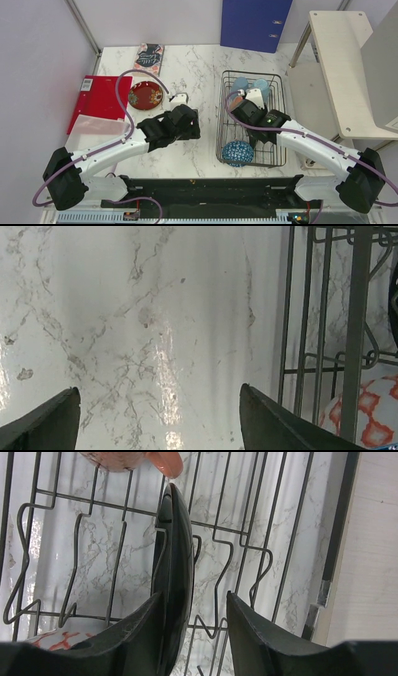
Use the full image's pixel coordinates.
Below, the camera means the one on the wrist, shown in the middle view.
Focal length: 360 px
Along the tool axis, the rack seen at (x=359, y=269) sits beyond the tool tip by 6.2 centimetres.
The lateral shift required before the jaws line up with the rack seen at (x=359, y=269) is 9.9 centimetres right.
